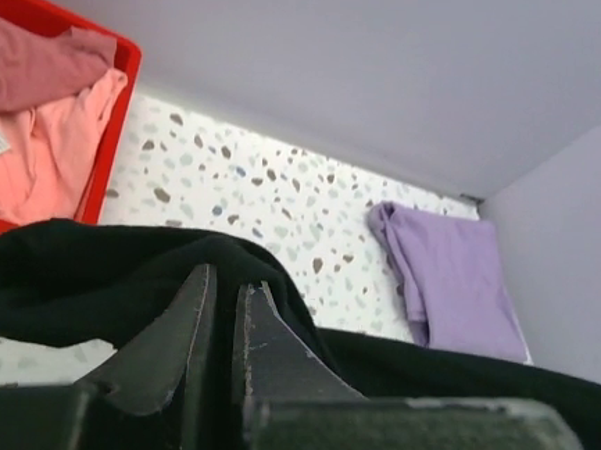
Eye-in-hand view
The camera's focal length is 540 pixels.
Estimate depth: the surface at (594, 240).
A: 74.4 inches
B: 34.8 inches
C: 339.6 inches
D: 159.0 inches
B
Estimate depth: the surface at (525, 7).
A: 9.5 inches
B: 16.0 inches
C: 27.1 inches
C
Estimate depth: the surface at (207, 389).
A: 3.2 inches
B: 5.9 inches
C: 10.9 inches
A
Estimate depth: the surface at (224, 50).
A: 41.4 inches
B: 26.6 inches
B
Estimate depth: the surface at (364, 84).
A: 30.0 inches
B: 19.0 inches
A
Estimate depth: the surface at (314, 145).
A: 11.0 inches
B: 19.0 inches
C: 32.9 inches
D: 6.4 inches
C
